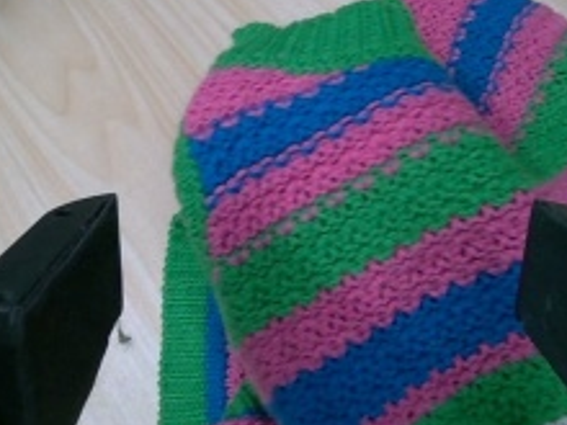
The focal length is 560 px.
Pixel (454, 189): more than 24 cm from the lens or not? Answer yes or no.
no
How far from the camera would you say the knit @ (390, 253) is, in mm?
about 120 mm
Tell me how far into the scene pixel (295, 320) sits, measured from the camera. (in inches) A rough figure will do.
about 5 in
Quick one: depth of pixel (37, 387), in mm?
about 66 mm
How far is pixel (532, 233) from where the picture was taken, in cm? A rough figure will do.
about 9 cm
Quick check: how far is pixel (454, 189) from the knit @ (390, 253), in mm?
about 19 mm
